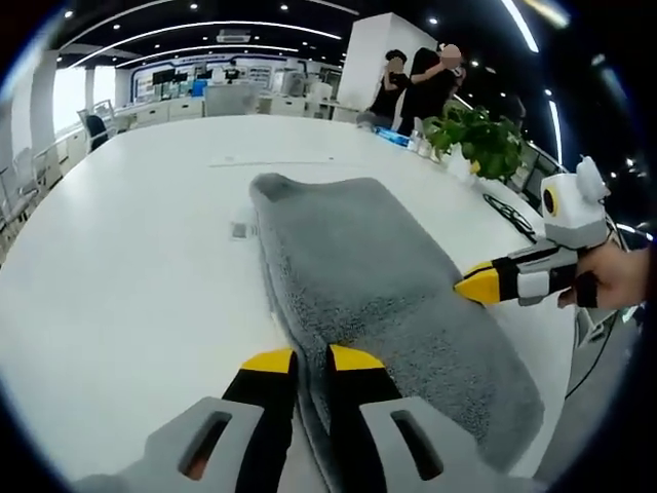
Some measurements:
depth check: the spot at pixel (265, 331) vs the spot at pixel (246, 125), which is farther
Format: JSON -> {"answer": "spot at pixel (246, 125)"}
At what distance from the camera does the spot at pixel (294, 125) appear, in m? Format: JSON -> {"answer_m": 0.643}
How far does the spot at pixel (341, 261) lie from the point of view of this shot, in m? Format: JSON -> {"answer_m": 0.164}
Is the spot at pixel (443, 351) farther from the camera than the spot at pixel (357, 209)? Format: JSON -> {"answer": false}
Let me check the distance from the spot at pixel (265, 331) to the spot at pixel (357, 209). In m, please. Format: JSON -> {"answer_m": 0.152}
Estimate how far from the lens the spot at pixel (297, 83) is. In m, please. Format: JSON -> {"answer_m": 2.651}
